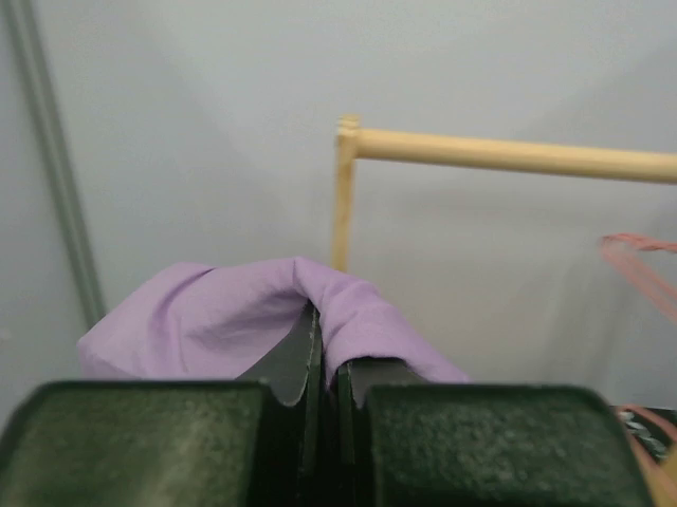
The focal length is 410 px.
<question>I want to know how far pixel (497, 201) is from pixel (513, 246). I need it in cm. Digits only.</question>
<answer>9.1</answer>
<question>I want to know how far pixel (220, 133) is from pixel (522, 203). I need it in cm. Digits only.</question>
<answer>48.3</answer>
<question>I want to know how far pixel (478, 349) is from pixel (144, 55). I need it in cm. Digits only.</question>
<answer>74.5</answer>
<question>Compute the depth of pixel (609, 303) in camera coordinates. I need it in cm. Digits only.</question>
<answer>74.6</answer>
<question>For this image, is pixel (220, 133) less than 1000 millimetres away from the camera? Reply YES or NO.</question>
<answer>YES</answer>
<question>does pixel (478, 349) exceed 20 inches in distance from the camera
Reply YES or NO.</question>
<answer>YES</answer>
